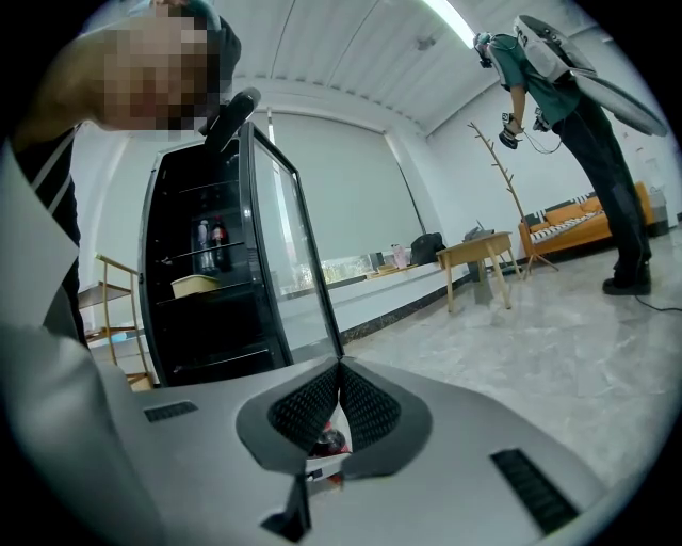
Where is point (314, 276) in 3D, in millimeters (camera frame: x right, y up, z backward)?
(-115, 3, -685)

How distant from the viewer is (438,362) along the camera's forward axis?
541mm

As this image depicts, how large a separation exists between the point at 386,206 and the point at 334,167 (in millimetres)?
703

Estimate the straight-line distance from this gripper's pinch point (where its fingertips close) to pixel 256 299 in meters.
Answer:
0.31

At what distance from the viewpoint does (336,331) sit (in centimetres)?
69.0

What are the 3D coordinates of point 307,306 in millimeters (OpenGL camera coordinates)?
(-124, -105, -569)

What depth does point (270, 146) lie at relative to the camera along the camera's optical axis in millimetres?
529

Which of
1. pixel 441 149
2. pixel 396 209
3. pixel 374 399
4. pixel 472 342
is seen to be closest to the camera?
pixel 374 399

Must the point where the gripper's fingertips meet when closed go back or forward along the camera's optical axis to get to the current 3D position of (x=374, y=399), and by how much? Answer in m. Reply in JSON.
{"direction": "back", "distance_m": 0.035}

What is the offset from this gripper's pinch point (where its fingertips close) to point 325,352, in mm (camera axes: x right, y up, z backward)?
(-56, -240, -489)

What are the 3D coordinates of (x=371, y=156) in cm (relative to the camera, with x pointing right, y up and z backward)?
(38.0, 155.2, -175.2)

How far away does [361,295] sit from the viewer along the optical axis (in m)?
1.13

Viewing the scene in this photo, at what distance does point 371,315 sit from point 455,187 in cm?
265.6

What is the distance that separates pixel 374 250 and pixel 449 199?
5.324 feet

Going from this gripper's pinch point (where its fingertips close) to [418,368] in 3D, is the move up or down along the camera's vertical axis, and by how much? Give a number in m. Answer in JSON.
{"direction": "down", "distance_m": 0.309}

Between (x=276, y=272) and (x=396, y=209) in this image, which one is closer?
(x=276, y=272)

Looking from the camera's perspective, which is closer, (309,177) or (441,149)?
(309,177)

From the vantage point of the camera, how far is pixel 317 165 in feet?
4.55

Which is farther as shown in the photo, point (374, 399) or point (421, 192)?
point (421, 192)

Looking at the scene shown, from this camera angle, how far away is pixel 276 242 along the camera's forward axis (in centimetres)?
48.4

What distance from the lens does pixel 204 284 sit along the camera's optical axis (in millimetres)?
374

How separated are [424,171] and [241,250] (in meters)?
2.43

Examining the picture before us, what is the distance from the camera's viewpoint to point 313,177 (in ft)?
4.44

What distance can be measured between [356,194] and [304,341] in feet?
4.96

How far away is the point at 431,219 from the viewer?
1.83 metres

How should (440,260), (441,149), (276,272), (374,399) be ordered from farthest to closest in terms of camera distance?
(441,149) > (440,260) > (276,272) > (374,399)

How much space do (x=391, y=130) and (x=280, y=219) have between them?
2.64 metres
